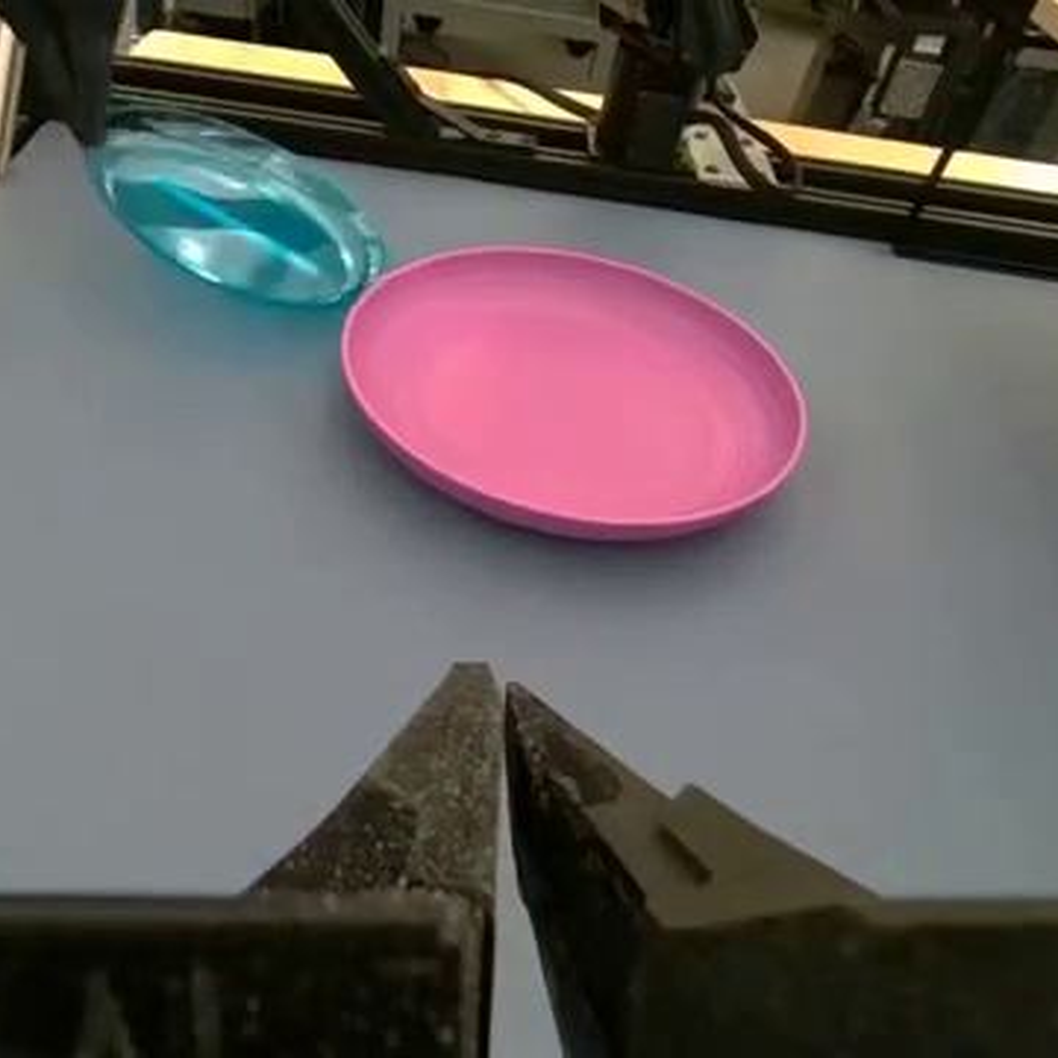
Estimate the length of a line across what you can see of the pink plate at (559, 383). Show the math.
True size ≈ 19.3 cm
Edge pixels: (345, 329), (797, 458)
Size in pixels = √((797 − 345)² + (458 − 329)²) = 470 px
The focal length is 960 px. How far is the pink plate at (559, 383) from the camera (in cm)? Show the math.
Distance from the camera = focal length × true size ÷ size in pixels = 960 × 19.3 ÷ 470 = 39.4 cm
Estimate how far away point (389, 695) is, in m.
0.296
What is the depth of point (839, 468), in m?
0.406
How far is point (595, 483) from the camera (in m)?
0.373
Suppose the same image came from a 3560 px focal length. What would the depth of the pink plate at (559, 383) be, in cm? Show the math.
Distance from the camera = focal length × true size ÷ size in pixels = 3560 × 19.3 ÷ 470 = 146.2 cm
